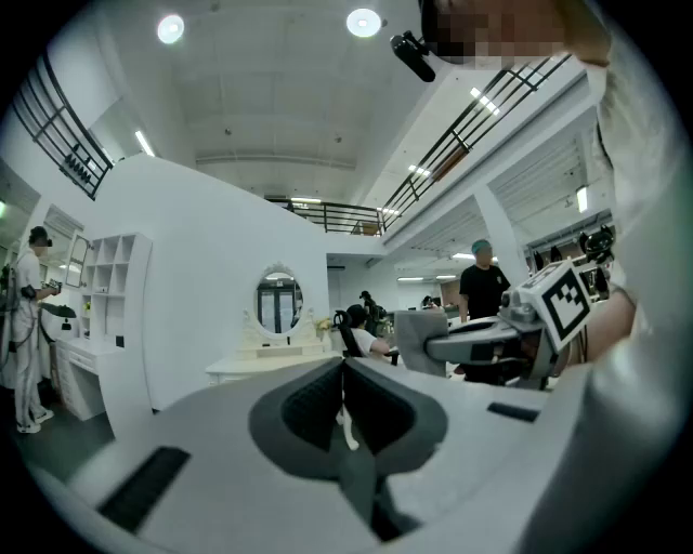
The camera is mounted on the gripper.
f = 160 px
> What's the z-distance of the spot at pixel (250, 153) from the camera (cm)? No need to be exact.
approximately 390 cm
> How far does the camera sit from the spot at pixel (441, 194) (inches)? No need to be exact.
approximately 89 in
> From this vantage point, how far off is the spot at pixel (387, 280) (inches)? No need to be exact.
approximately 197 in
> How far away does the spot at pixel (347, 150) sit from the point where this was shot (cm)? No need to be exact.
approximately 437 cm
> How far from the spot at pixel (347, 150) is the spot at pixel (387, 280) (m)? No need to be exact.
approximately 4.31 m
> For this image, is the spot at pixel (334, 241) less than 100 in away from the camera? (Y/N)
N
